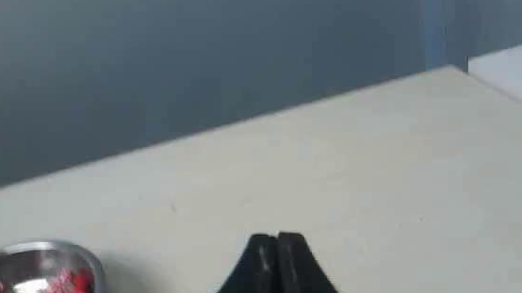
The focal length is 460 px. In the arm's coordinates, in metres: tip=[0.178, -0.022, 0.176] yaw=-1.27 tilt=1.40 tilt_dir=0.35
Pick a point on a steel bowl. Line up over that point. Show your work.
Steel bowl: pixel (24, 266)
Going straight down, the gripper lands: below the picture
Offset right in the picture ≈ -0.284 m
Offset up in the picture ≈ 0.231 m
Picture right, in the arm's axes = (cos(yaw), sin(yaw)) = (cos(-1.27), sin(-1.27)) = (0.296, -0.955)
Picture up, in the arm's axes = (-sin(yaw), cos(yaw)) = (0.955, 0.296)
Move = offset right × picture right + offset up × picture up = -0.284 × (0.296, -0.955) + 0.231 × (0.955, 0.296) = (0.137, 0.340) m
Target = tip + move = (0.178, -0.022) + (0.137, 0.340) = (0.315, 0.318) m
Length of the move = √(0.137² + 0.340²) = 0.367 m
Lined up before moving (within 0.02 m)? 0.367 ≥ 0.02, so no
